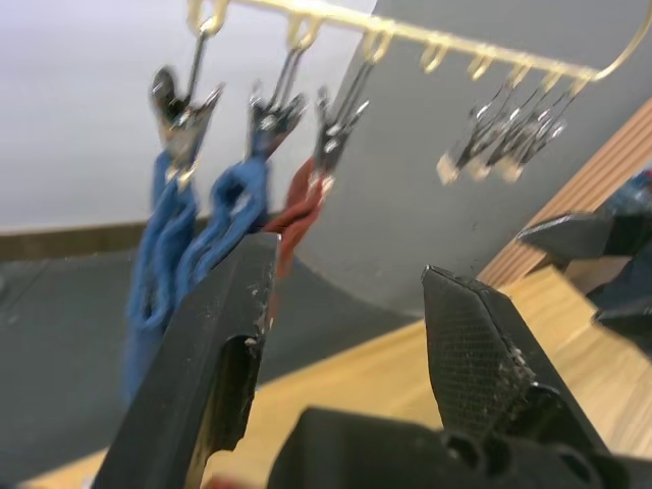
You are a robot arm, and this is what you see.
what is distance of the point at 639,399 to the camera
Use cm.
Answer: 47.0 centimetres.
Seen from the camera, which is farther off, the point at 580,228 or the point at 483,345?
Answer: The point at 580,228.
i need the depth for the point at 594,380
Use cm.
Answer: 47.6 centimetres.
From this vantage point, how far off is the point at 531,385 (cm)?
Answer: 6.1 centimetres.
